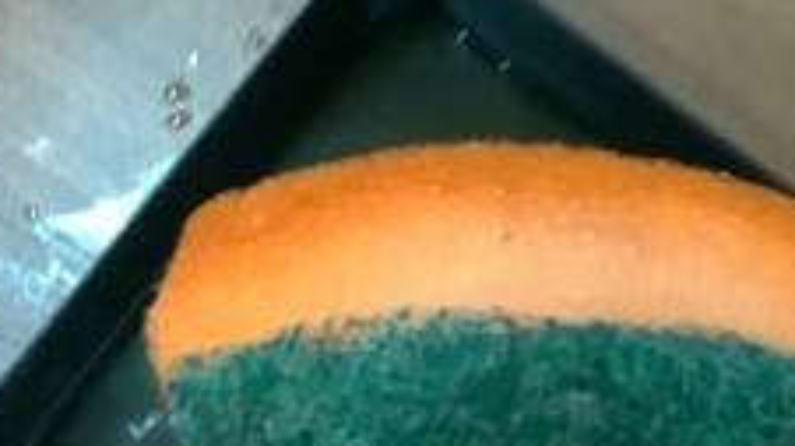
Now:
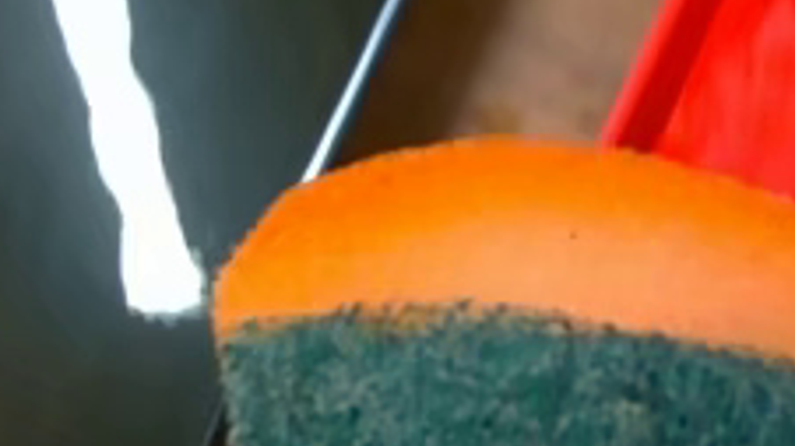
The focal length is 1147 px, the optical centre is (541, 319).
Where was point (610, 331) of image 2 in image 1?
moved
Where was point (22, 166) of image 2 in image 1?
out of view
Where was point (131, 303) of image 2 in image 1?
out of view
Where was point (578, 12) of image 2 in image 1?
out of view
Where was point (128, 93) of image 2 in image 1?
out of view
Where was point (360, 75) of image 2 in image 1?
out of view
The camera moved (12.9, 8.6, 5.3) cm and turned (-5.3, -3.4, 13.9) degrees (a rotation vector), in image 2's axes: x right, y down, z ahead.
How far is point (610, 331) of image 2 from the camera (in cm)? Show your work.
In image 1: it moved, so can't triangulate
Estimated depth ≈ 6.5 cm
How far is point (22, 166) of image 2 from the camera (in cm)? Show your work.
In image 1: out of view, so can't triangulate
Estimated depth ≈ 27.1 cm
